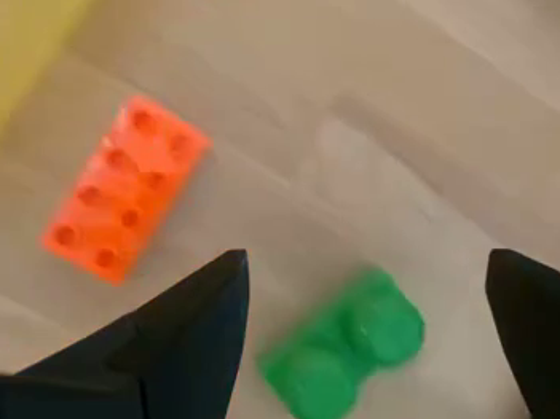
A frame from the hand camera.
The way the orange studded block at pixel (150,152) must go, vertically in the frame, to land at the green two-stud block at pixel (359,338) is down.
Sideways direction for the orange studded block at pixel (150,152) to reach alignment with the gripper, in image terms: right.
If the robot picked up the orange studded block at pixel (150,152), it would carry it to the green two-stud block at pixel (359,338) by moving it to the right in the frame.
